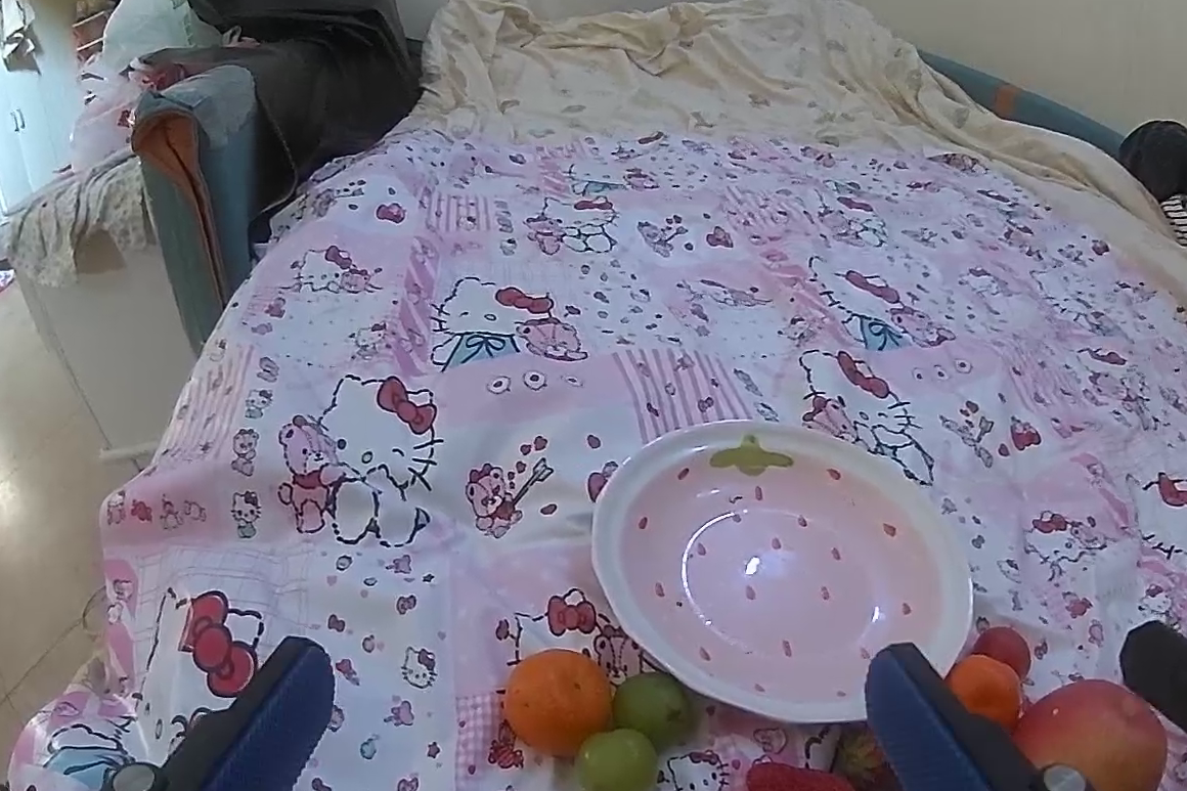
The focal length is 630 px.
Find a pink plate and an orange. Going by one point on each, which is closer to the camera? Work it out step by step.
Pink plate: at (760, 559), depth ~ 32.9 cm
Orange: at (556, 702), depth ~ 22.9 cm
Compare the depths: 22.9 < 32.9
Answer: orange
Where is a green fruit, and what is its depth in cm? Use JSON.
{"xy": [613, 762], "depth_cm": 21.1}
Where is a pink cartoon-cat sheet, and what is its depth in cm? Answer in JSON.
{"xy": [408, 411], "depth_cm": 37.4}
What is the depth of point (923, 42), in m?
1.23
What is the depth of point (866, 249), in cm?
59.2
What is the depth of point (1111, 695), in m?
0.19
